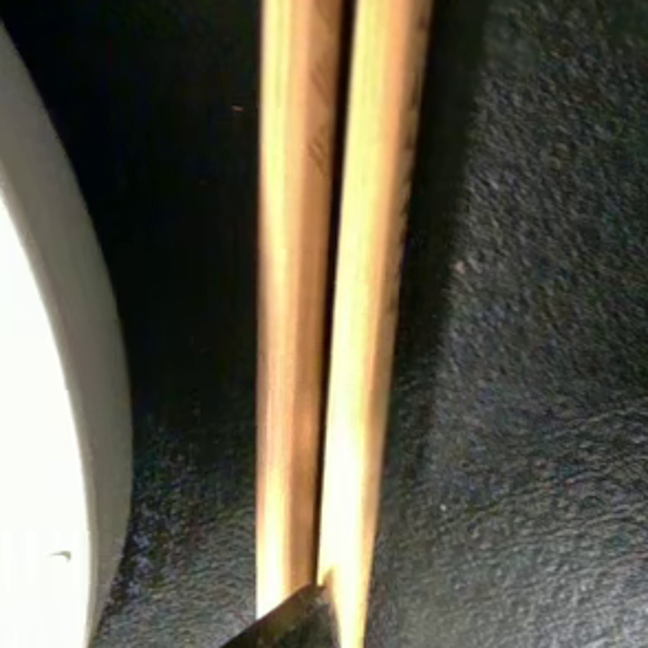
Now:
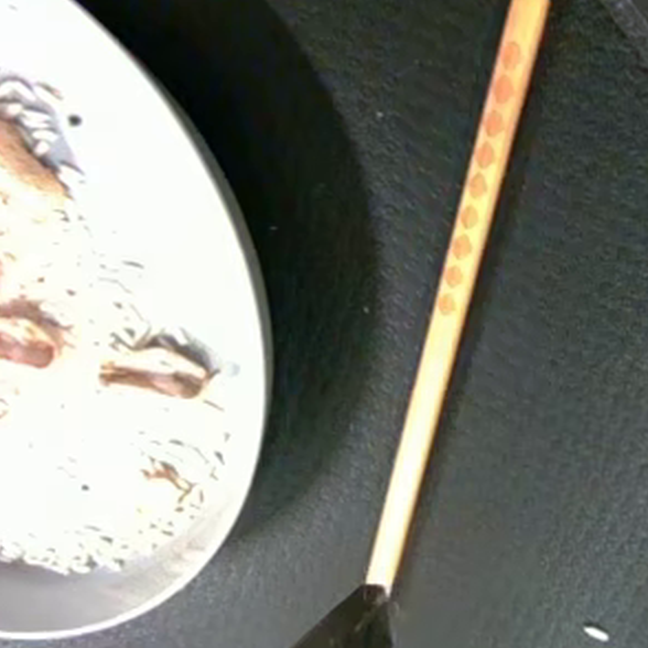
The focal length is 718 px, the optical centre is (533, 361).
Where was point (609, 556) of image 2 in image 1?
out of view
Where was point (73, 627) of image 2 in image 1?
out of view
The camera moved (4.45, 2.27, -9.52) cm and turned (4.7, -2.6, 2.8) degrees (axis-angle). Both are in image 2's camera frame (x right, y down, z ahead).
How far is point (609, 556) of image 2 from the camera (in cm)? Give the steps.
Same point in image 1: out of view, so can't triangulate
Depth by eye: about 19.3 cm
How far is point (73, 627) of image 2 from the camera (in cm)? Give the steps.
Same point in image 1: out of view, so can't triangulate
Depth by eye: about 21.7 cm
